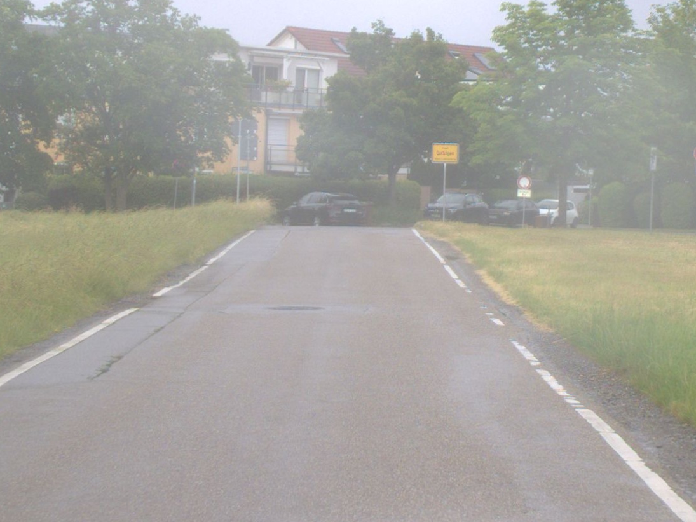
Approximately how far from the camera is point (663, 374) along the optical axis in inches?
689

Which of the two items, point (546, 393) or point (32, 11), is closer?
point (546, 393)

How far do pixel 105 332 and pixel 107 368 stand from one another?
14.2 feet

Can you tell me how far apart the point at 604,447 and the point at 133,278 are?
1868 centimetres

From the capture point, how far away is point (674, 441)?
14147 mm

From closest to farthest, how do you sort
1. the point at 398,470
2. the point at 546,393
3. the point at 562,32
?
1. the point at 398,470
2. the point at 546,393
3. the point at 562,32

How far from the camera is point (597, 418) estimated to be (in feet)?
50.2

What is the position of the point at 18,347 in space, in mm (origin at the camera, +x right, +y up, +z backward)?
(-3158, -820, -20917)

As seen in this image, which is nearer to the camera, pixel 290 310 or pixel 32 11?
pixel 290 310

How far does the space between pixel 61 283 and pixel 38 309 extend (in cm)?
293

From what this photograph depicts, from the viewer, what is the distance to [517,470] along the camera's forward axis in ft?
40.3

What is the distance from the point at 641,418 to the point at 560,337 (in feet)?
25.2

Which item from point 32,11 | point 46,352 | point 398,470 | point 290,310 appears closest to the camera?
point 398,470

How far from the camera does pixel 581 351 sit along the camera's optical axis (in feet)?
69.2

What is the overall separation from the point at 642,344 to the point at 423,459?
712 cm

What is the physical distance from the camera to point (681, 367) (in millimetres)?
17220

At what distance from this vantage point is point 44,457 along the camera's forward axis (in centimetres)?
1247

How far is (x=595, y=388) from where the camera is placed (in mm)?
17892

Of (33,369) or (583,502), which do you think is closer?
(583,502)

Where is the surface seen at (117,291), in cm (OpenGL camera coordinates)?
(-310, -41, -2934)

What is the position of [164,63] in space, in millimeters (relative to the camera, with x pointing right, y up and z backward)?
(-6753, 7212, -79986)

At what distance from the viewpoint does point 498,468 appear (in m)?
12.3

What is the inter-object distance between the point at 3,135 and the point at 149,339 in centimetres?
5643
